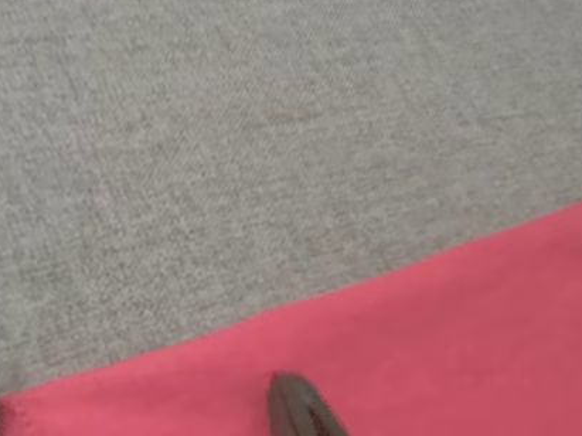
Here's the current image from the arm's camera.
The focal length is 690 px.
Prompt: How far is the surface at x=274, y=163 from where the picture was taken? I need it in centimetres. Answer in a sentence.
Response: Relative to the camera, the surface at x=274, y=163 sits at a depth of 13.5 cm.

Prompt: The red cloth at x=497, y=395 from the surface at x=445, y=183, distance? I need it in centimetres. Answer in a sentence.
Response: Between the red cloth at x=497, y=395 and the surface at x=445, y=183, the distance is 4.4 cm.

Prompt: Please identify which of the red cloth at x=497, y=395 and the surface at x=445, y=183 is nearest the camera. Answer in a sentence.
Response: Between the red cloth at x=497, y=395 and the surface at x=445, y=183, the one that comes first in depth is the red cloth at x=497, y=395.

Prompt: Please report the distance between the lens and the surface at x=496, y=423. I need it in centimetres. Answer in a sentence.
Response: The surface at x=496, y=423 has a depth from the camera of 12.2 cm.

